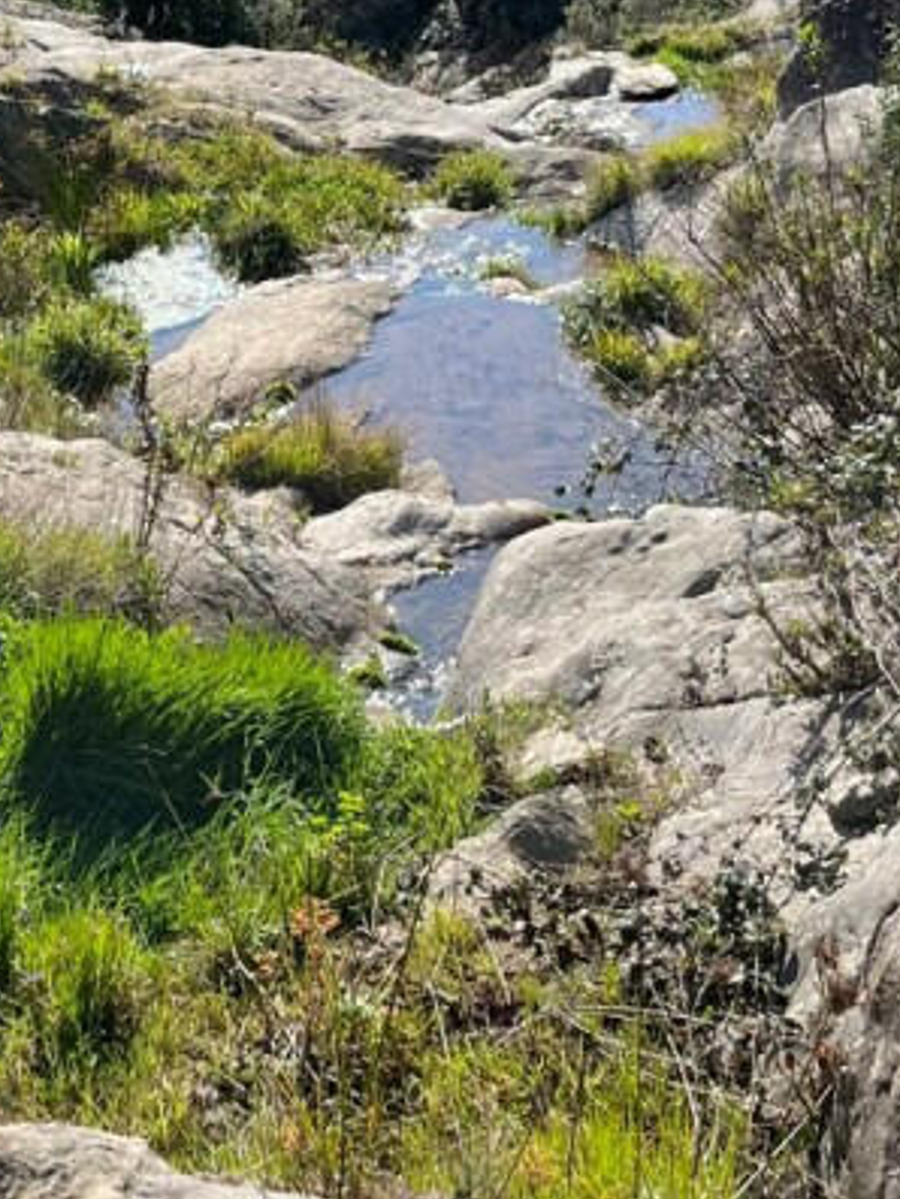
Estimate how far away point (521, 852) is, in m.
4.52
